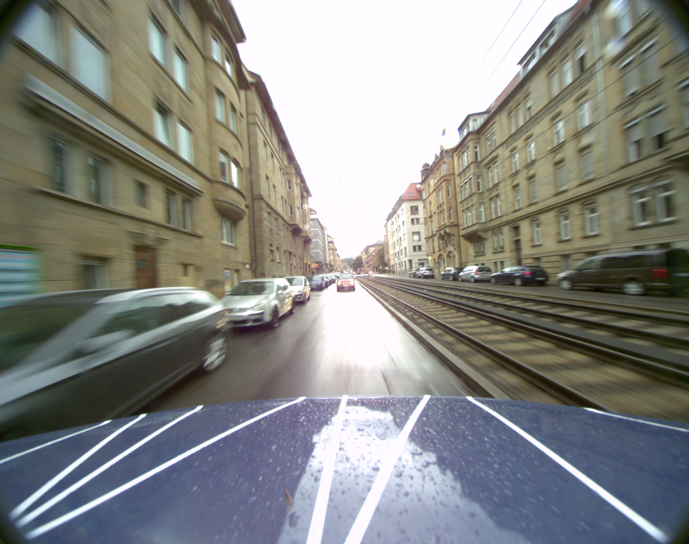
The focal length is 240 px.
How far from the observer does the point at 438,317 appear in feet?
28.5

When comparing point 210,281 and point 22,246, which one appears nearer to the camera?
point 22,246

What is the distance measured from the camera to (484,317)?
26.0 ft

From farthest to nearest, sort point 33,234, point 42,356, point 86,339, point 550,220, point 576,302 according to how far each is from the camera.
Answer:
1. point 550,220
2. point 576,302
3. point 33,234
4. point 42,356
5. point 86,339

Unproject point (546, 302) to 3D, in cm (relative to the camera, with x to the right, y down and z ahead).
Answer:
(775, 108, 936)

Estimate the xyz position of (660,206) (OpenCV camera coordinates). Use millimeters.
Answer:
(16354, -3549, 12570)

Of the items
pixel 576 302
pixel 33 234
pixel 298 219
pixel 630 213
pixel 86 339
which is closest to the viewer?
pixel 86 339

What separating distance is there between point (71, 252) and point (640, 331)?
13.5 meters

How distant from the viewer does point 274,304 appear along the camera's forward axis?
7247 mm

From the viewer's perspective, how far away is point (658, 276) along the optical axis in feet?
29.9

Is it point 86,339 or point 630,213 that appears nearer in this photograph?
point 86,339

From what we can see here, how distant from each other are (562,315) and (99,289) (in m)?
13.6

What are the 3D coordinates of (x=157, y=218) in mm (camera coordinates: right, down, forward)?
(-6955, -2064, 8945)

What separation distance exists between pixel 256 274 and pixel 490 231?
2506 cm

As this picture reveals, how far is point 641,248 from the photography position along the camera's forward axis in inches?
528

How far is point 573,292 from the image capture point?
12568mm

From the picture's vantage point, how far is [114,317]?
2623 mm

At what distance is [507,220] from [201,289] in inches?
1055

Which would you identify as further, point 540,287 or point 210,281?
point 540,287

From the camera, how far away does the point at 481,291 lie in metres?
13.9

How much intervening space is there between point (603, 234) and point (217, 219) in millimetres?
23254

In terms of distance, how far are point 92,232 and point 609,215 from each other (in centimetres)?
2449

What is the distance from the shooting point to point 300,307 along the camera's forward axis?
1217cm
